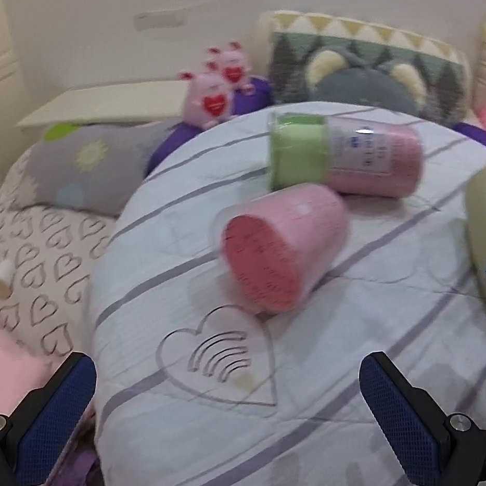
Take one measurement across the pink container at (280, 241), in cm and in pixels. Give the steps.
Physical size ≈ 7.6 cm
Edge pixels: (231, 270), (348, 226)
Apparent size = √((348 − 231)² + (270 − 226)²) = 125 px
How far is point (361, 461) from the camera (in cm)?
12.8
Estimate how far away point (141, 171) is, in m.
0.866
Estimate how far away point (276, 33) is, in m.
0.827
